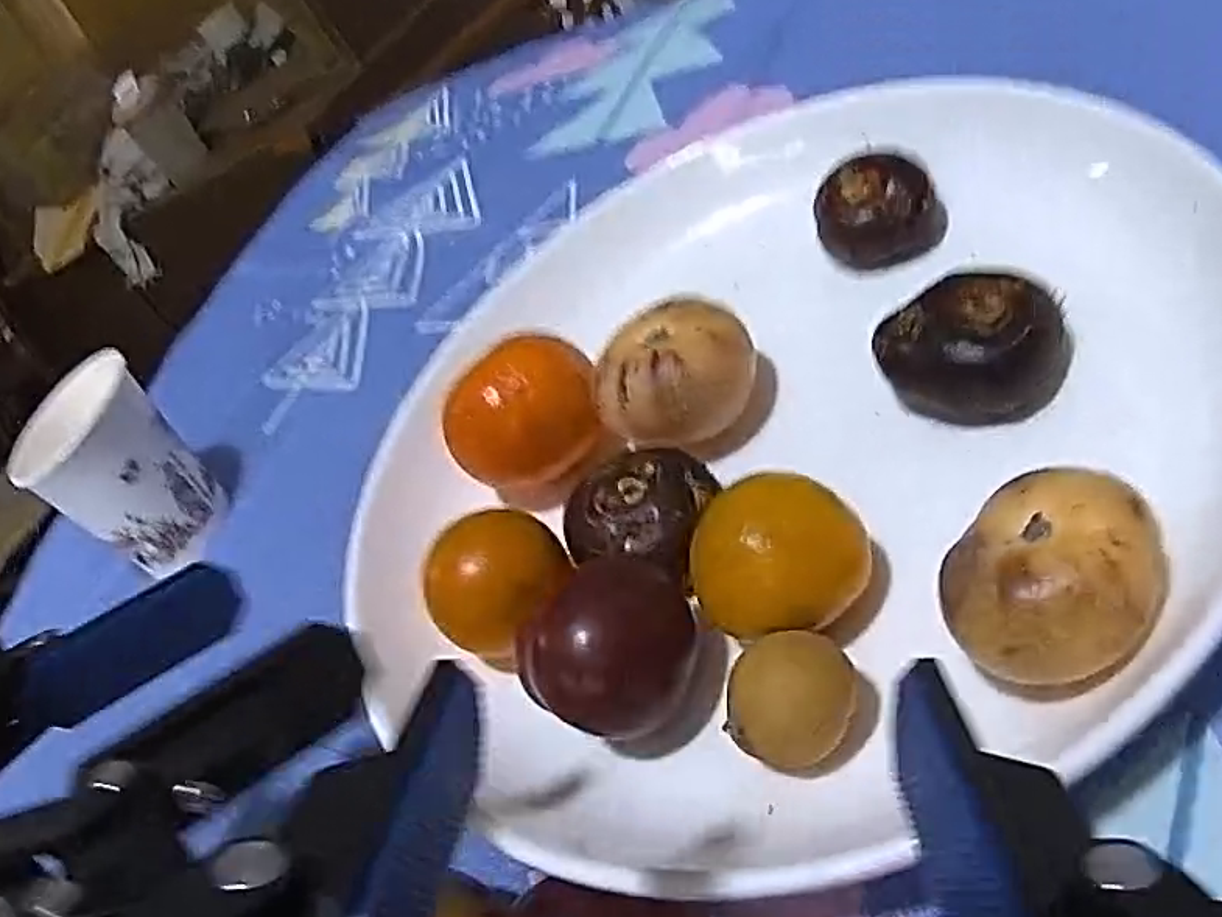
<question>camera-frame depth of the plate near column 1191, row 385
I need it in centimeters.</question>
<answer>Looks like 20.3 centimeters.</answer>
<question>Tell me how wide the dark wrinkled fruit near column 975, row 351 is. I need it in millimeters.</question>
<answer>Close to 49 millimeters.</answer>
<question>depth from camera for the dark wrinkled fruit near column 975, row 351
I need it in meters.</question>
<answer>I'd say 0.221 meters.</answer>
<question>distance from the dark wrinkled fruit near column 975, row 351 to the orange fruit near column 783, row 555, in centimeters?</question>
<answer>I get 7.2 centimeters.</answer>
